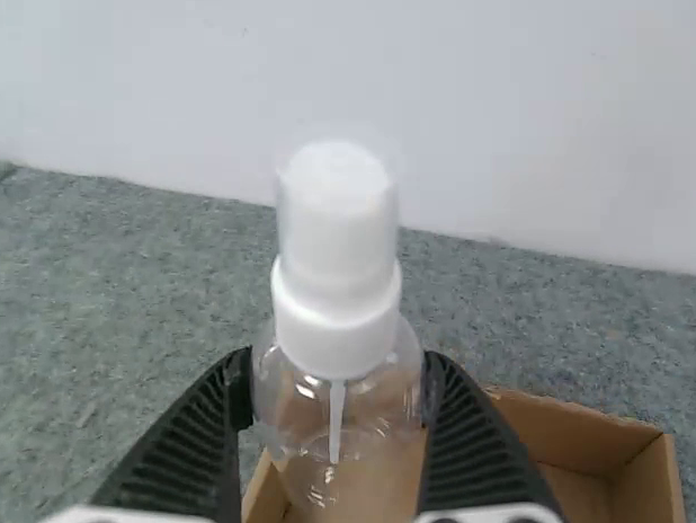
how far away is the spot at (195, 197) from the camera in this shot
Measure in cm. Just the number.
48.6
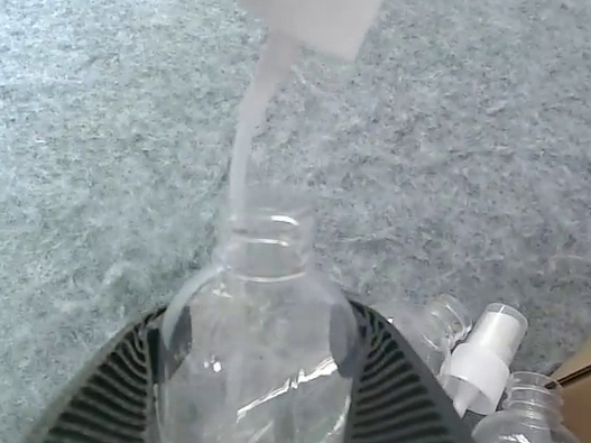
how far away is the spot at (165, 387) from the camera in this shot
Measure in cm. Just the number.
10.7
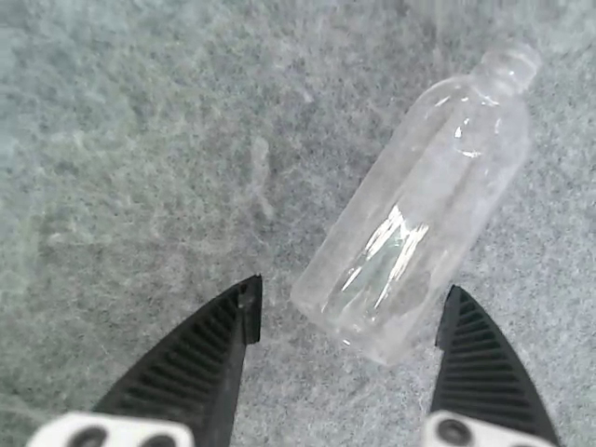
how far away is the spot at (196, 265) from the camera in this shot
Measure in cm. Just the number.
14.5
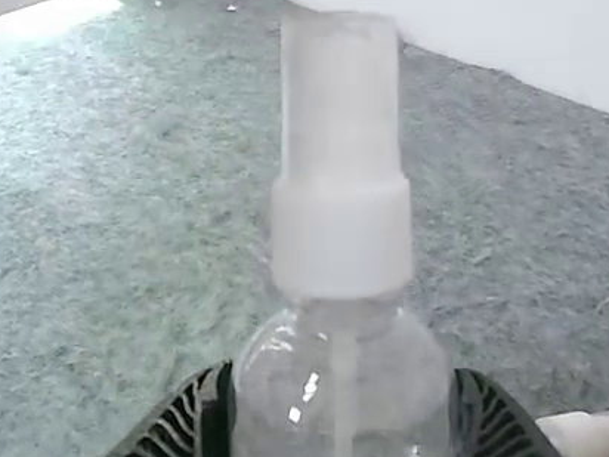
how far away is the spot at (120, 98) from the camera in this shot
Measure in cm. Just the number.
45.6
